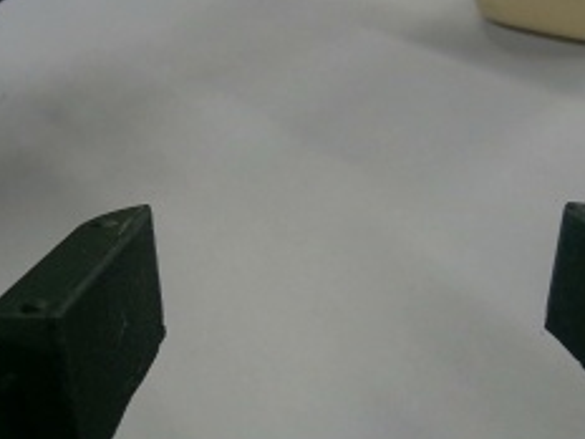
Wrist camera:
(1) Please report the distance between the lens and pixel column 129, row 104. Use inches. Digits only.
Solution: 13.6
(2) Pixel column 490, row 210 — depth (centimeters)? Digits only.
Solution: 21.7
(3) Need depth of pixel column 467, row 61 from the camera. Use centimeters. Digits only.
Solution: 27.4
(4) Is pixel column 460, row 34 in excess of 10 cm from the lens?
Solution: Yep
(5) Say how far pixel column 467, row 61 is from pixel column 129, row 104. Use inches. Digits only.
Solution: 7.9
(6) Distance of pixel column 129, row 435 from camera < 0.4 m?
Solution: Yep
